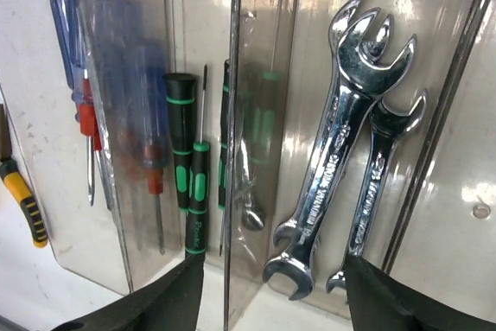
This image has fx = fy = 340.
State whether the bins seen at column 236, row 173 appears left or right of the gripper.
Left
Is the bins seen at column 236, row 173 still farther away than 2.5 centimetres along the line the tool tip is pointing?
Yes
